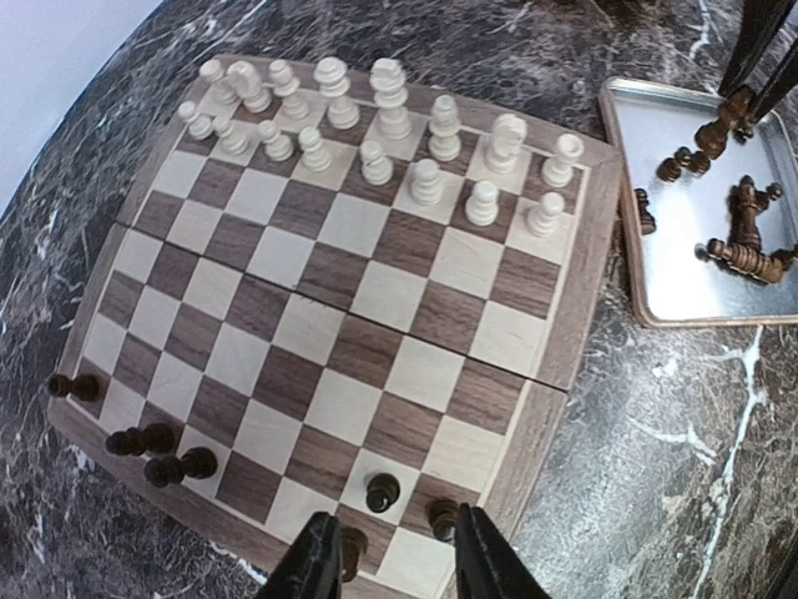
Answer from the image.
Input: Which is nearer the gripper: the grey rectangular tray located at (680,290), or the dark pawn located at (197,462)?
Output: dark pawn
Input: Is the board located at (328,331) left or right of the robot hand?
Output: left
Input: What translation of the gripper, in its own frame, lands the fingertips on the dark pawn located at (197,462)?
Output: Left 98 mm, then down 63 mm, then forward 76 mm.
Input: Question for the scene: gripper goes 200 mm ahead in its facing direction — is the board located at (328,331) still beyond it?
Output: No.
